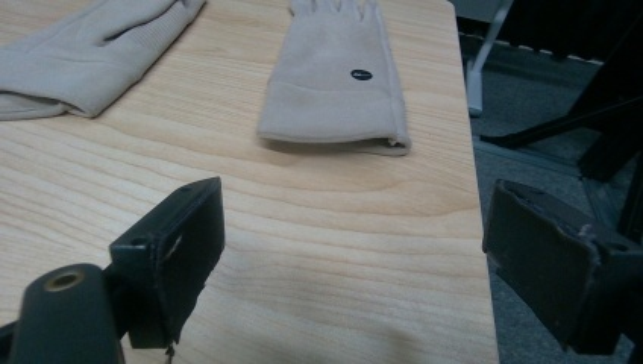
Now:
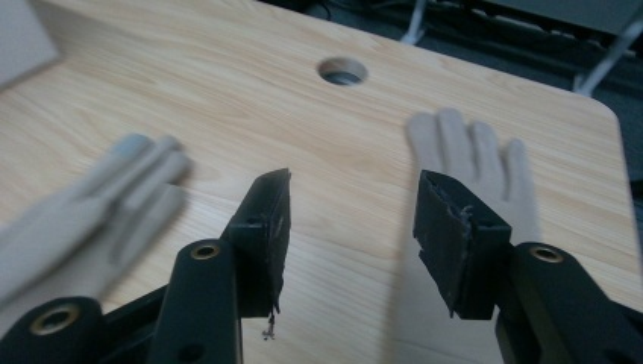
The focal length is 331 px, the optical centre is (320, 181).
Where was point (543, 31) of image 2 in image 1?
hidden
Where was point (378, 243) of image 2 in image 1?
[263, 57]
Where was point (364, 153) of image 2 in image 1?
[254, 18]
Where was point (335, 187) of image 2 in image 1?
[228, 33]
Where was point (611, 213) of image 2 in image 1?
[444, 43]
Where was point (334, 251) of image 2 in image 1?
[226, 61]
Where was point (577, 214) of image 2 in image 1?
[419, 43]
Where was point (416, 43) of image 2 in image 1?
hidden
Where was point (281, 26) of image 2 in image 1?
out of view
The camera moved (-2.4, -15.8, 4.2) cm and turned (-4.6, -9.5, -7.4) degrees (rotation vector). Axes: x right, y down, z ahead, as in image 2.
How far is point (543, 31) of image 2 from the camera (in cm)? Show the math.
Same point in image 1: hidden, so can't triangulate
Depth: about 170.6 cm
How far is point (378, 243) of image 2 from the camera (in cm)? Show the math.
Same point in image 1: (263, 57)
Lens distortion: small
Without the rotation = (263, 57) rotated by (4.6, 9.5, 7.4) degrees = (336, 24)
Shift in y = 24 - 243 = -219 px
Pixels from centre = 24 - 181 = -157 px
Depth = (focal length * move down - pixels from centre * move ahead) / shift = (331 * (-15.8) - (-157) * 4.2) / (-219) = (-5229.8 - (-659.4)) / (-219) = -4570.4 / (-219) = 20.9 cm
